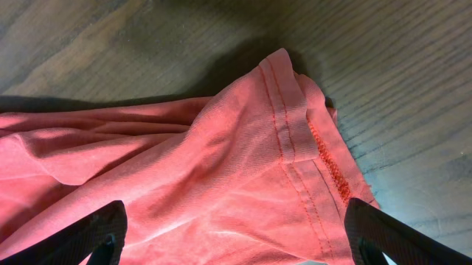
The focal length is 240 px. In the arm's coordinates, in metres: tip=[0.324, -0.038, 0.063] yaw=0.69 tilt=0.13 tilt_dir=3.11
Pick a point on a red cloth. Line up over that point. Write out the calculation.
Red cloth: pixel (226, 166)
Spot straight below the gripper: (240, 172)
Offset right in the image ≈ -0.009 m
Offset up in the image ≈ 0.001 m
Image right, in the arm's axes = (cos(yaw), sin(yaw)) = (cos(0.69), sin(0.69)) = (0.771, 0.637)
Image up, in the arm's axes = (-sin(yaw), cos(yaw)) = (-0.637, 0.771)
Move = offset right × image right + offset up × image up = -0.009 × (0.771, 0.637) + 0.001 × (-0.637, 0.771) = (-0.008, -0.005) m
Goal = tip + move = (0.324, -0.038) + (-0.008, -0.005) = (0.316, -0.043) m
Distance to move = √((-0.008)² + (-0.005)²) = 0.009 m
Lined up before the move (within 0.02 m)? 0.009 < 0.02, so yes
